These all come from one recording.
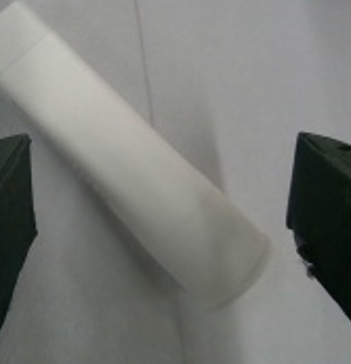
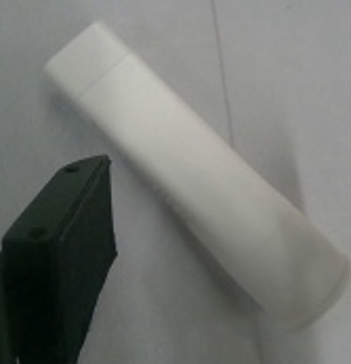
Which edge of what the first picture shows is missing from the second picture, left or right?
right

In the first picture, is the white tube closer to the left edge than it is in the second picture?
yes

